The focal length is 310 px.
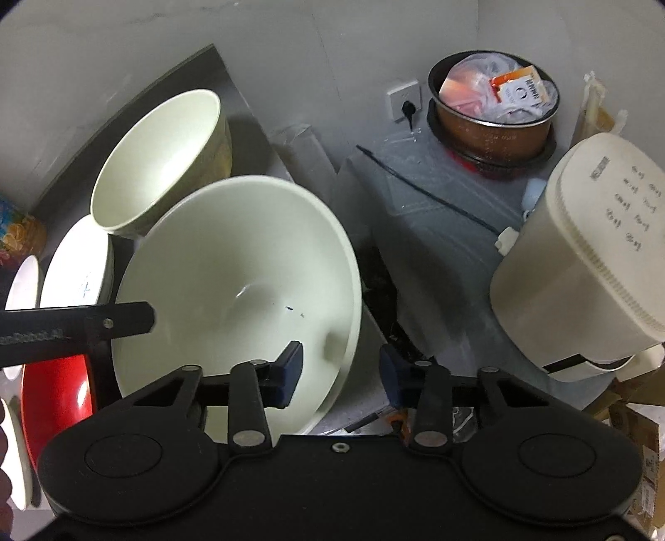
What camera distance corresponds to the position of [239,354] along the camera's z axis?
0.605 feet

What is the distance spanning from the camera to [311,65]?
1.475ft

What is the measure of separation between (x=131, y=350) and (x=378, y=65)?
0.61 metres

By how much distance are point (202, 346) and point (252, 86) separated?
444 millimetres

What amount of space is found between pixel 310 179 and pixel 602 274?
1.804ft

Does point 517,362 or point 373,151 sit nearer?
point 517,362

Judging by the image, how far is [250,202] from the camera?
0.16 meters

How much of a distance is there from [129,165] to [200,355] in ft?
0.70

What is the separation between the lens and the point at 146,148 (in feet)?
0.82

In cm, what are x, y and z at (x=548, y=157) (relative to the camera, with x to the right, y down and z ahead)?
(34.6, -20.0, 40.6)

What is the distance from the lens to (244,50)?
0.37 metres

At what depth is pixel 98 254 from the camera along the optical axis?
27.3 centimetres

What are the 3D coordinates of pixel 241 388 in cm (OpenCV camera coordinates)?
(-2.7, 3.0, 7.8)

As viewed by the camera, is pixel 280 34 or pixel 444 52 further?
pixel 444 52

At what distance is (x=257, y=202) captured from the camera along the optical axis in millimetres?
159

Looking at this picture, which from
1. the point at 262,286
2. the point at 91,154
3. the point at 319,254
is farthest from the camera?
the point at 91,154

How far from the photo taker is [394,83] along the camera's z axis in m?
0.55

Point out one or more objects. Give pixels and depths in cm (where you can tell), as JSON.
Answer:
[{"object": "deep pale green bowl", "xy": [162, 158], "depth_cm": 26.5}, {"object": "red plate", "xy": [58, 395]}, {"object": "cream appliance", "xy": [582, 258], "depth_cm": 17.9}, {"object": "wall socket", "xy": [402, 97], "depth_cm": 58.5}, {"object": "wide pale green bowl", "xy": [233, 271], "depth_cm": 18.3}]
